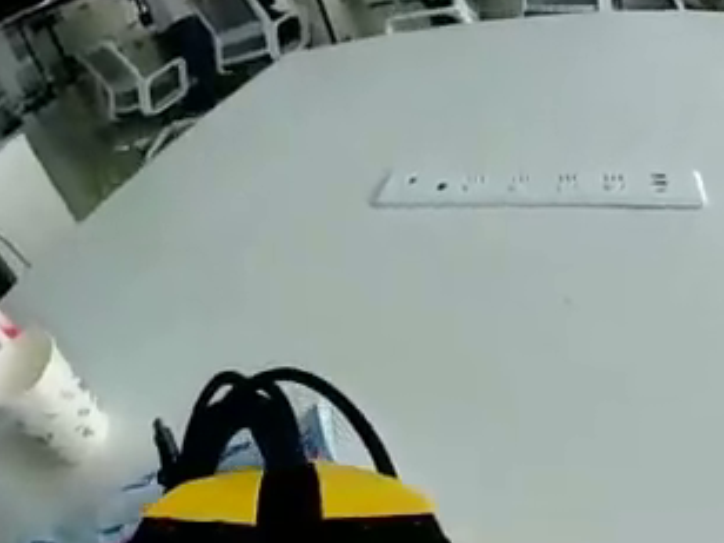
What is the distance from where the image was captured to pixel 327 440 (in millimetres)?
244

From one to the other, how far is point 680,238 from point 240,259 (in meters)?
0.364

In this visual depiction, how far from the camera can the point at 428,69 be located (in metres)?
0.702

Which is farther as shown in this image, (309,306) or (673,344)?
(309,306)

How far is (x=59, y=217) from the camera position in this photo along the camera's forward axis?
182.5 cm

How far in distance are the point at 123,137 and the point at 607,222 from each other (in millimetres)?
3779

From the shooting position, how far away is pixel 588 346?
0.883ft

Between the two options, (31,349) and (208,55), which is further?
(208,55)

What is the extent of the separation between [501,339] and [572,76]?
16.75 inches

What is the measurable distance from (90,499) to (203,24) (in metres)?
3.047

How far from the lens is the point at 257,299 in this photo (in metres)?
0.385

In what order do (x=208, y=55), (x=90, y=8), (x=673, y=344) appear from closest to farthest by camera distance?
(x=673, y=344) < (x=208, y=55) < (x=90, y=8)

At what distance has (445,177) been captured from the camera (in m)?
0.450

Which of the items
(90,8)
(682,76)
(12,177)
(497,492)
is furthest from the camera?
(90,8)

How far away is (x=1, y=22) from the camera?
361.9 centimetres

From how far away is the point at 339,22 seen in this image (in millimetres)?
3791

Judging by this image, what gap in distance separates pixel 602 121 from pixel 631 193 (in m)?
0.137

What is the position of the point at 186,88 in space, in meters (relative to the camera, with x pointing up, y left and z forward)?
(1.129, 1.047, 2.768)

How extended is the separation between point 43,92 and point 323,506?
5.227 metres

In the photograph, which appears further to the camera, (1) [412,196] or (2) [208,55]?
(2) [208,55]

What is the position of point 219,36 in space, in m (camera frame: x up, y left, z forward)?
(1.428, 0.821, 2.687)

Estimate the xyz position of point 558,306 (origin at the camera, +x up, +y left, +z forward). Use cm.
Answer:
(-2.3, -12.5, 29.9)

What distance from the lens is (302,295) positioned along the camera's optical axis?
1.237 ft
